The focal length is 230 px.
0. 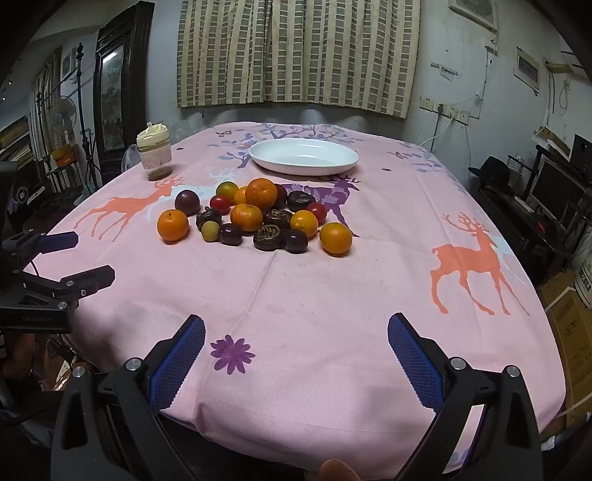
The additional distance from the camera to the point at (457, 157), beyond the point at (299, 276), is 83.9 centimetres.
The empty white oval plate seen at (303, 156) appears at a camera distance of 54.7 centimetres.
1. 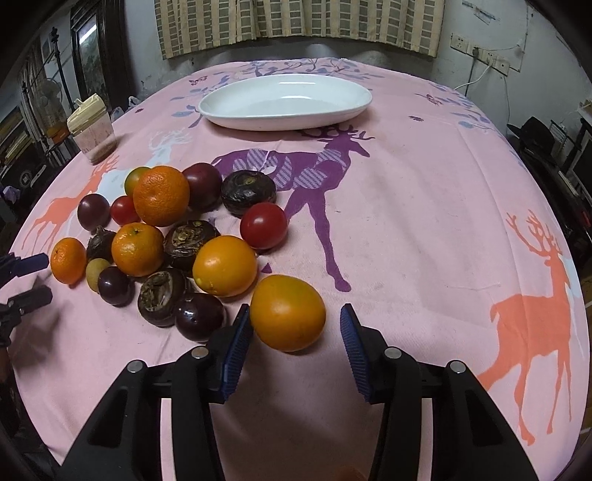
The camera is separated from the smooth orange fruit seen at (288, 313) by 9.9 centimetres.
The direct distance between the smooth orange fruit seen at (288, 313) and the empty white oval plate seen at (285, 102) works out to 34.1 centimetres.
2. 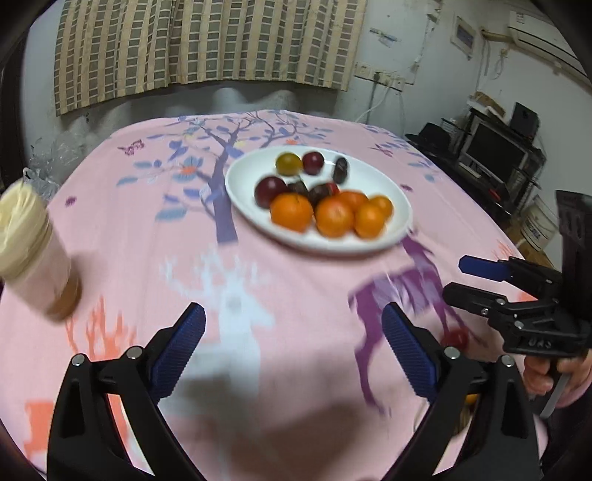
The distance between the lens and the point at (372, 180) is 35.8 centimetres.
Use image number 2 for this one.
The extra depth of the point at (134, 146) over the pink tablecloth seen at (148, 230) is 14.4 centimetres.
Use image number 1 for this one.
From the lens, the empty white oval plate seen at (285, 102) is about 30.9 centimetres away.
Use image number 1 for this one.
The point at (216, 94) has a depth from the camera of 30.1 centimetres.
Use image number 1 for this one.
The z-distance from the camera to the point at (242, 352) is 9.1 centimetres.
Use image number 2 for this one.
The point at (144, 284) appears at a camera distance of 18.0 centimetres.
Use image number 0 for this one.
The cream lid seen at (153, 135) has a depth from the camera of 37.6 centimetres.
